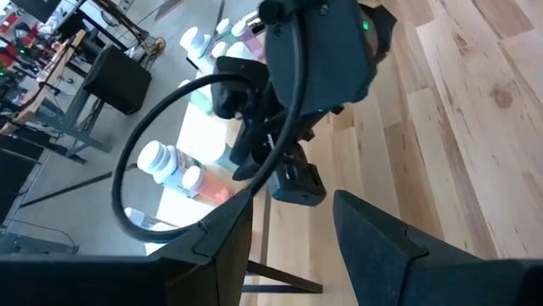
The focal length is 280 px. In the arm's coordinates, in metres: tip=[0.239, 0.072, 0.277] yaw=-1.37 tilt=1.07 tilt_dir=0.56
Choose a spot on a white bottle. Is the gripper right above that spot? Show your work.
White bottle: pixel (163, 161)
Going straight down, the gripper lands at: (425, 297)
Error right in the image ≈ -0.215 m
Error up in the image ≈ 0.139 m
Image right, in the arm's axes = (cos(yaw), sin(yaw)) = (cos(-1.37), sin(-1.37)) = (0.199, -0.980)
Image up, in the arm's axes = (-sin(yaw), cos(yaw)) = (0.980, 0.199)
Move = error right · image right + error up · image up = -0.215 · (0.199, -0.980) + 0.139 · (0.980, 0.199) = (0.093, 0.238) m
Goal = tip + move = (0.239, 0.072) + (0.093, 0.238) = (0.332, 0.310) m
Length of the move = √(0.093² + 0.238²) = 0.256 m
Lined up (within 0.02 m)? 0.256 ≥ 0.02, so no
